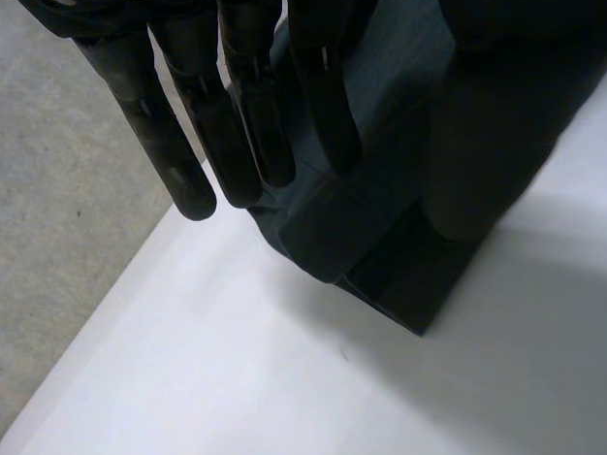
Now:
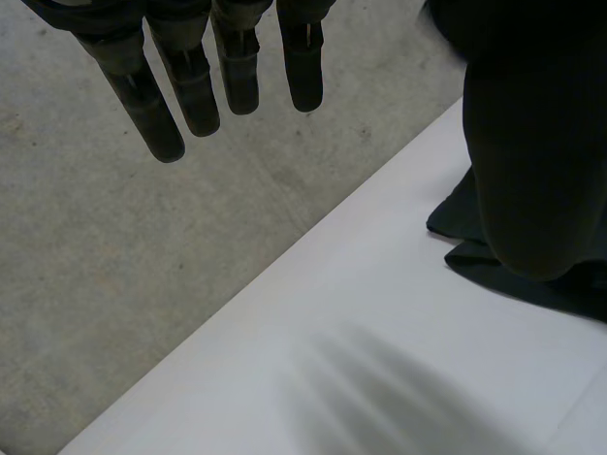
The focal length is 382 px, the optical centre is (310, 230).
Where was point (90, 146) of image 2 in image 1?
out of view
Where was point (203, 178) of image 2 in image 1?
[71, 106]
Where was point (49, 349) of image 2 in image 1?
out of view
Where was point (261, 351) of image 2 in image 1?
[171, 277]
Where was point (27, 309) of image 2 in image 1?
out of view
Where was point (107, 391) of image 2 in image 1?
[38, 362]
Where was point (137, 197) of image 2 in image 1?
out of view
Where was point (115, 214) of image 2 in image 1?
out of view
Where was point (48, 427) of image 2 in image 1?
out of view
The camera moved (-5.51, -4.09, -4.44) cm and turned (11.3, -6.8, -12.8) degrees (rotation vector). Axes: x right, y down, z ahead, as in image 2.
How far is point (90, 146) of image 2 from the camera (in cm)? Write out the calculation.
In image 1: out of view, so can't triangulate
Depth ≈ 57.3 cm
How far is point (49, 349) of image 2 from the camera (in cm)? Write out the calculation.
In image 1: out of view, so can't triangulate
Depth ≈ 57.2 cm
